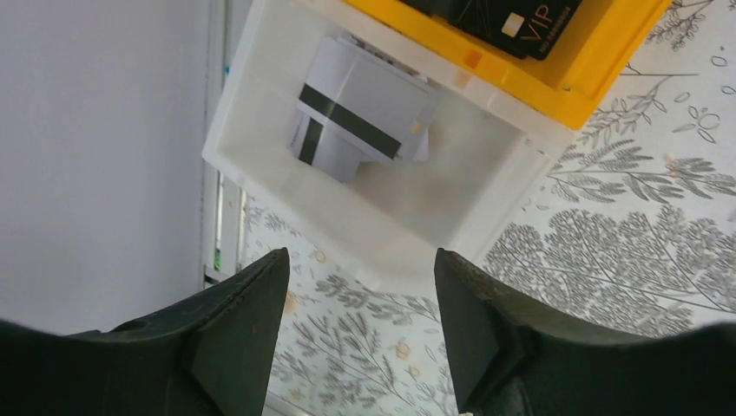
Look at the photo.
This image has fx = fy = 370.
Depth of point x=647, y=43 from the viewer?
Approximately 19.5 cm.

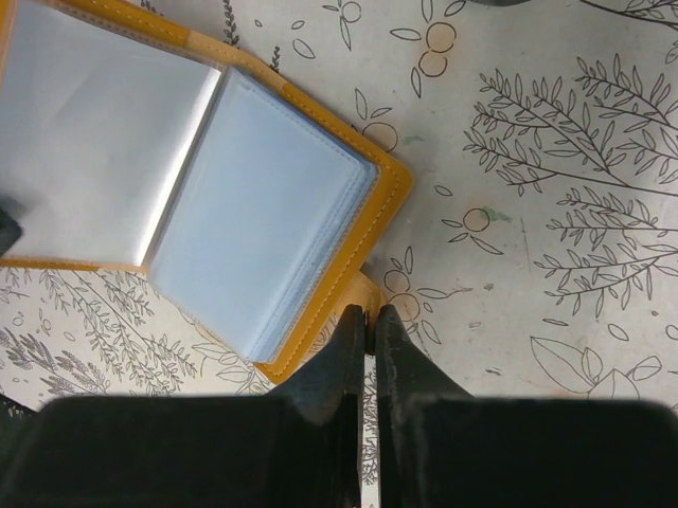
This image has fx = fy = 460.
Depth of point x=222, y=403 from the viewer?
Approximately 3.4 cm.

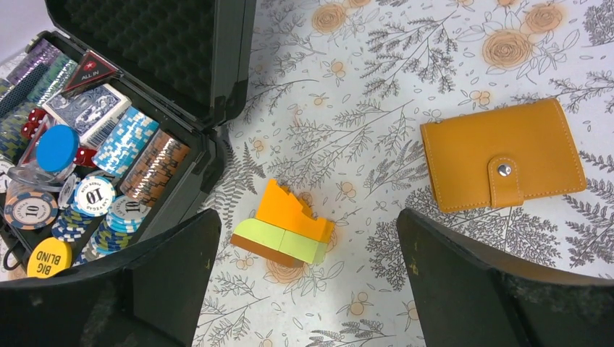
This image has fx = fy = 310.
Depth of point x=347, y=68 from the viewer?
Approximately 32.5 cm.

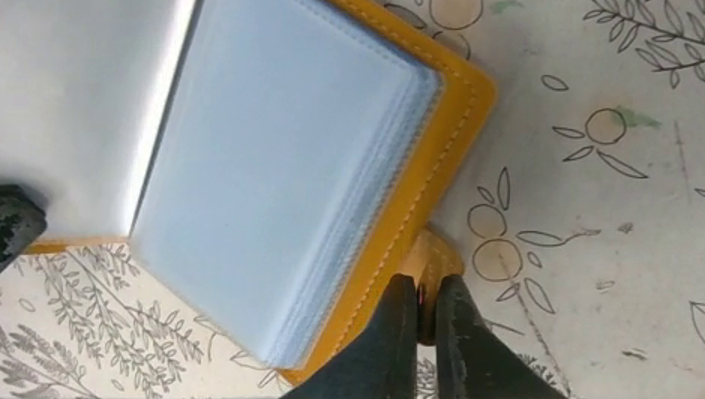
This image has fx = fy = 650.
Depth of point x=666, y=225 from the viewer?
Approximately 13.4 cm.

